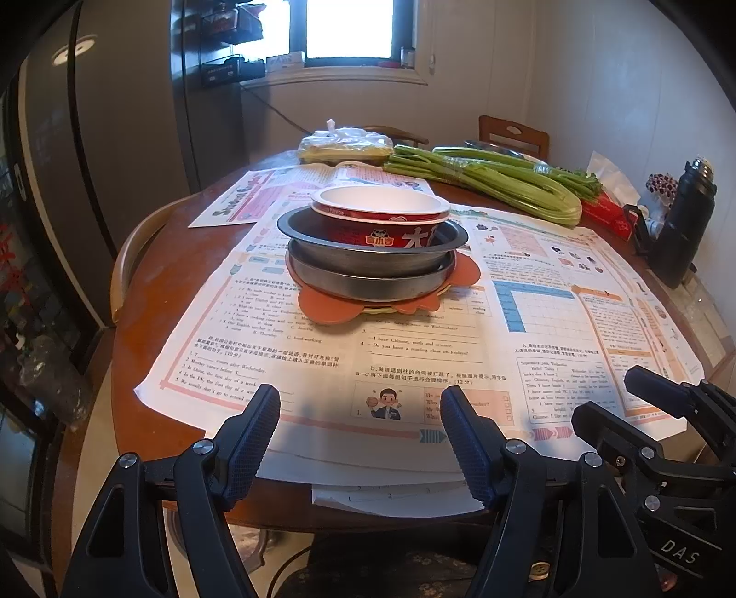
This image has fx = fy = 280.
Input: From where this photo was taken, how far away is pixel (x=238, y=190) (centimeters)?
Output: Around 45.0 centimeters.
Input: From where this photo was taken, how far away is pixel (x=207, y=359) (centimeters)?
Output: Around 19.3 centimeters.
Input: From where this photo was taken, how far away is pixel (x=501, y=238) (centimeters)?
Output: Around 33.7 centimeters.
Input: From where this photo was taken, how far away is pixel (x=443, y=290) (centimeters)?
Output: Around 21.9 centimeters.
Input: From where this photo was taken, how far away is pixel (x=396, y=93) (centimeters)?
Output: Around 108.0 centimeters.
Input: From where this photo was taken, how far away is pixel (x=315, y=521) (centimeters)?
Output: Around 12.4 centimeters.
